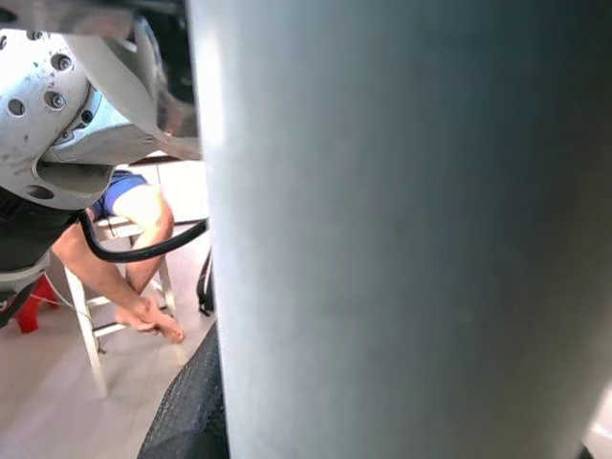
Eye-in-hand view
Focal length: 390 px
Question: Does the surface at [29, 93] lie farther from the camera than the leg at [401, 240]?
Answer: yes

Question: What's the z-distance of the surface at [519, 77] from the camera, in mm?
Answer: 42 millimetres or so.

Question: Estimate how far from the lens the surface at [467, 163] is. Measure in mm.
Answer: Maybe 45 millimetres.

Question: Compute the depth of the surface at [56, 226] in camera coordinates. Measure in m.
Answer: Approximately 0.203 metres.

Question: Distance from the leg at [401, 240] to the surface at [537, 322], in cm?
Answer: Straight line: 2.3 centimetres.

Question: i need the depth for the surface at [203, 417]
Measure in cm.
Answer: Roughly 6.4 centimetres.

